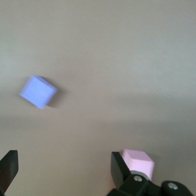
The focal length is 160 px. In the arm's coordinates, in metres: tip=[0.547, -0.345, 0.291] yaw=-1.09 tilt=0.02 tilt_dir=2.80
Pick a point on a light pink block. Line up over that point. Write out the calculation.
Light pink block: pixel (139, 160)
Spot straight below the gripper: (72, 111)
Offset right in the picture ≈ 0.172 m
Offset up in the picture ≈ -0.120 m
Picture right, in the arm's axes = (cos(yaw), sin(yaw)) = (cos(-1.09), sin(-1.09)) = (0.462, -0.887)
Picture up, in the arm's axes = (-sin(yaw), cos(yaw)) = (0.887, 0.462)
Move = offset right × picture right + offset up × picture up = 0.172 × (0.462, -0.887) + (-0.120) × (0.887, 0.462) = (-0.027, -0.208) m
New position = tip + move = (0.547, -0.345) + (-0.027, -0.208) = (0.520, -0.553) m
Distance to move = √((-0.027)² + (-0.208)²) = 0.210 m
Already lined up (within 0.02 m)? 0.210 ≥ 0.02, so no
